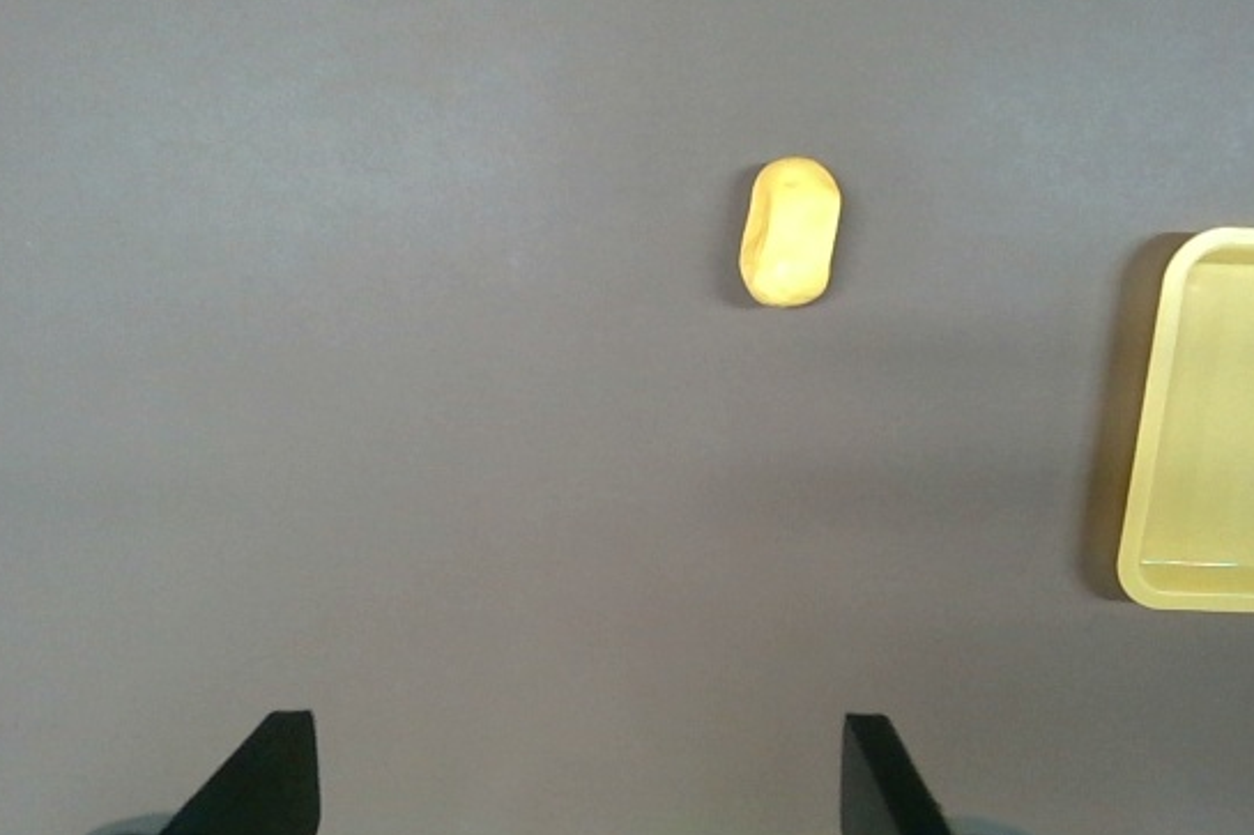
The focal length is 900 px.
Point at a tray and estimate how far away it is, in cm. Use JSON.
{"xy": [1245, 500], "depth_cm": 61.2}
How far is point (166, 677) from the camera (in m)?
0.66
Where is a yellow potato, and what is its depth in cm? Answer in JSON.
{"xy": [785, 254], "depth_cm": 54.3}
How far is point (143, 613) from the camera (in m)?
0.65
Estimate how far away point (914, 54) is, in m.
0.56
